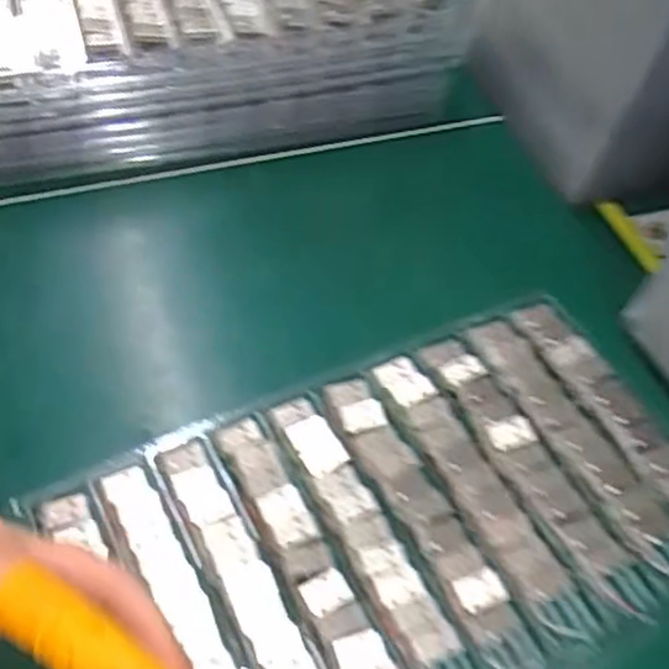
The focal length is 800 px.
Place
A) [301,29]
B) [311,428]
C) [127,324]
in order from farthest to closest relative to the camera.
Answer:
[301,29] > [127,324] > [311,428]

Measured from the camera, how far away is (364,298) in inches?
16.91

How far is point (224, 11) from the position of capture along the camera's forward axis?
469mm

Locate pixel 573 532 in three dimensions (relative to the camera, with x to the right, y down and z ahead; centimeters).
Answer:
(10.1, 8.5, 35.8)

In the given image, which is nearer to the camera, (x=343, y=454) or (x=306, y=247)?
(x=343, y=454)

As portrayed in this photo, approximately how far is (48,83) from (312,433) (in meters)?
0.241

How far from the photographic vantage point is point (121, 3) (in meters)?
0.473

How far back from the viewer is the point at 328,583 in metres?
0.329

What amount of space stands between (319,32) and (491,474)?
27.0cm

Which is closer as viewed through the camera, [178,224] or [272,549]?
[272,549]

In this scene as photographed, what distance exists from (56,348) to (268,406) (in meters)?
0.116

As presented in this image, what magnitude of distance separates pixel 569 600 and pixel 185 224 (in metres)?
0.274

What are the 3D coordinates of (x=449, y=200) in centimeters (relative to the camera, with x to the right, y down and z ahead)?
(6.4, -7.7, 46.9)

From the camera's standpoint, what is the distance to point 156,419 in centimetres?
37.6

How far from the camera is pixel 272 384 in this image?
0.392 meters

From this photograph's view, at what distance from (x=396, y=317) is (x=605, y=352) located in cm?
10.3

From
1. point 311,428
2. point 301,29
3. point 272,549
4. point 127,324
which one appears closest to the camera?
point 272,549

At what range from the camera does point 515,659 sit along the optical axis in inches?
12.74

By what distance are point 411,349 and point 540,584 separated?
12.6 centimetres

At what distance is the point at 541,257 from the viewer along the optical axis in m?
0.454

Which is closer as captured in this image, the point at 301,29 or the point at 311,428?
the point at 311,428

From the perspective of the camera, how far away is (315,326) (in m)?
0.417

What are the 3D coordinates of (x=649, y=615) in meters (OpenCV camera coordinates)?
(0.126, 0.114, 0.344)
